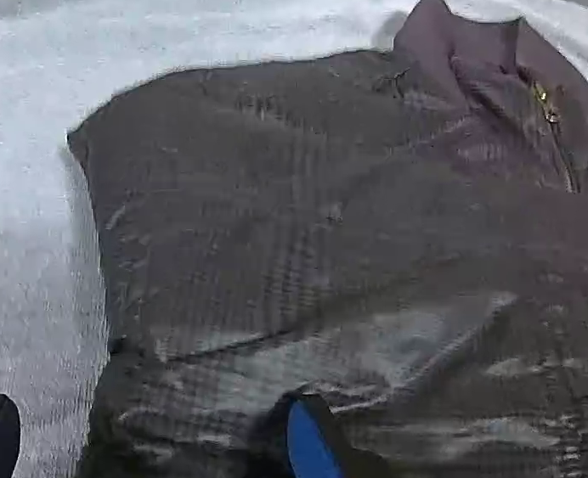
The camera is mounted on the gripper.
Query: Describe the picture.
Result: A dark, shiny garment with a collar and a zipper lies on a white surface, with parts of a black and blue gripper at the bottom edge.
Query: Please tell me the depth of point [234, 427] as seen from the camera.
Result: 12.2 cm
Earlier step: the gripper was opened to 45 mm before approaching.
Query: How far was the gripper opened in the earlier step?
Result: The gripper was opened to 45 mm.
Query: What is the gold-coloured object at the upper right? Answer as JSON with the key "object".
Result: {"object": "zipper pull"}
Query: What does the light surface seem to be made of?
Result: It seems to be made of white fabric.
